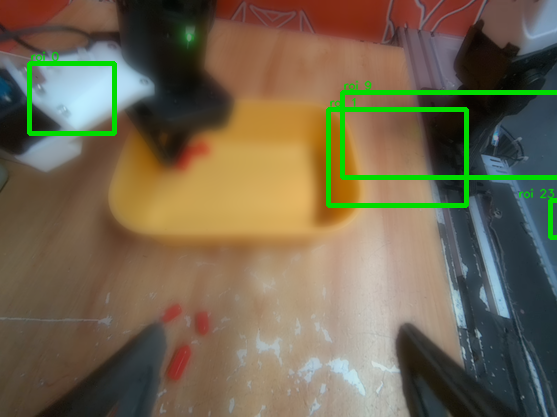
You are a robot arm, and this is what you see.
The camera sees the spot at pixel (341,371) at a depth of twenty-two centimetres.
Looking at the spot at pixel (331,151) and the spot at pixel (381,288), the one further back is the spot at pixel (331,151).
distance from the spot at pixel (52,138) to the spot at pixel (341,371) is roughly twenty-eight centimetres
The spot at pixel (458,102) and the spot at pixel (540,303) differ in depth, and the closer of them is the spot at pixel (540,303).
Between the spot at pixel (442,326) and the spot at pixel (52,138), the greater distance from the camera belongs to the spot at pixel (442,326).
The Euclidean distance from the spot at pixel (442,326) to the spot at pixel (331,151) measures twenty-two centimetres.
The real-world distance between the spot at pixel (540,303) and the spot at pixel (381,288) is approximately seventeen centimetres.
